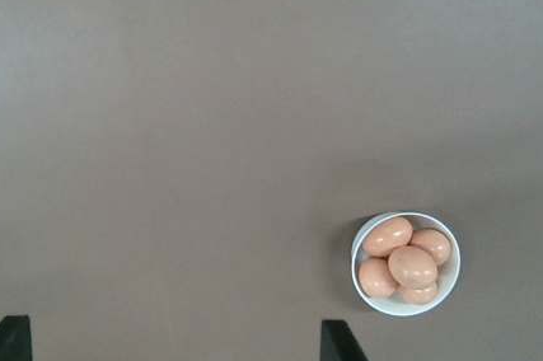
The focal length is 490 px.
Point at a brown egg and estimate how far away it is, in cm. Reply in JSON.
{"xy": [392, 234], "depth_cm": 53.2}
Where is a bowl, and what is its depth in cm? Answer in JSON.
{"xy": [394, 306], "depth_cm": 54.0}
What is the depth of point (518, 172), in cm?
55.9
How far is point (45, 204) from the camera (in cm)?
57.7
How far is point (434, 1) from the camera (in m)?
0.533
